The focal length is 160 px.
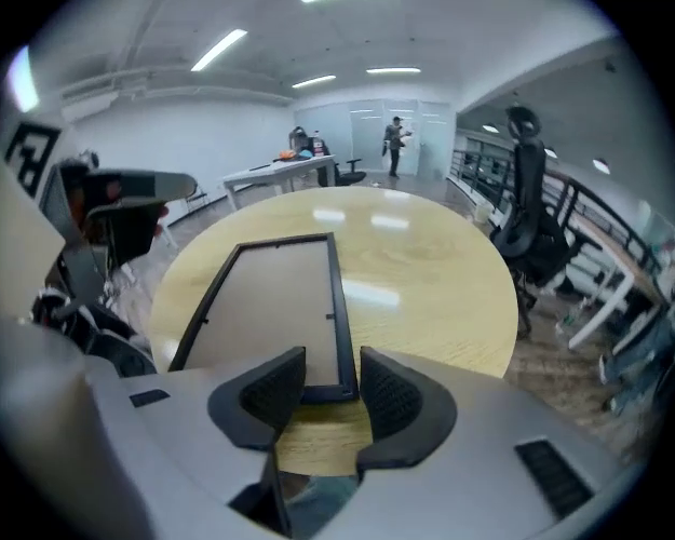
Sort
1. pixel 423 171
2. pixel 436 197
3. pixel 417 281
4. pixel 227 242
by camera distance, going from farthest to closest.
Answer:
pixel 423 171 > pixel 436 197 > pixel 227 242 > pixel 417 281

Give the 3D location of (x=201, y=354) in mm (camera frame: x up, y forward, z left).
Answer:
(-76, 110, 120)

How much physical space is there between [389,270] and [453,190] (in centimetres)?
452.6

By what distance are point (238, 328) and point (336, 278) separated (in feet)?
0.361

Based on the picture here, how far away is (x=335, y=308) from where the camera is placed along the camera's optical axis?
0.144 metres

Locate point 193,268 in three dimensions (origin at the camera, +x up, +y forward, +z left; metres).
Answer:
(0.002, 0.215, 0.235)

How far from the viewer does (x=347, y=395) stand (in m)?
0.095

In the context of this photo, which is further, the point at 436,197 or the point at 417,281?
the point at 436,197

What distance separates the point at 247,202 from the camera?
10.069 feet

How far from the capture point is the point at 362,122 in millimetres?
4082

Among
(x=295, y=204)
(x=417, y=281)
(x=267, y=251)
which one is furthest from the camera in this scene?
(x=295, y=204)

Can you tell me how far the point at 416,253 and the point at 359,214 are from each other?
0.155m

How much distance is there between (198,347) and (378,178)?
15.667 ft

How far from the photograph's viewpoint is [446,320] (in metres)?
0.134

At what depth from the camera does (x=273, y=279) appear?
7.18 inches

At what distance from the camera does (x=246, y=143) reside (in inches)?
138.40

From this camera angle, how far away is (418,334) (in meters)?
0.127

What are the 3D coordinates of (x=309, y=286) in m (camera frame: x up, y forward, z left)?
(-0.018, 0.170, 0.030)

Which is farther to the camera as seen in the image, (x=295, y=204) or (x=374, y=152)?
(x=374, y=152)

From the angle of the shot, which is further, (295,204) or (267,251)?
(295,204)

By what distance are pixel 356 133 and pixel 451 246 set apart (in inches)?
237.72

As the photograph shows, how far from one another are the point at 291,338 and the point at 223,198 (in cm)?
492.8

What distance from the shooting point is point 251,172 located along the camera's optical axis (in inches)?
35.05
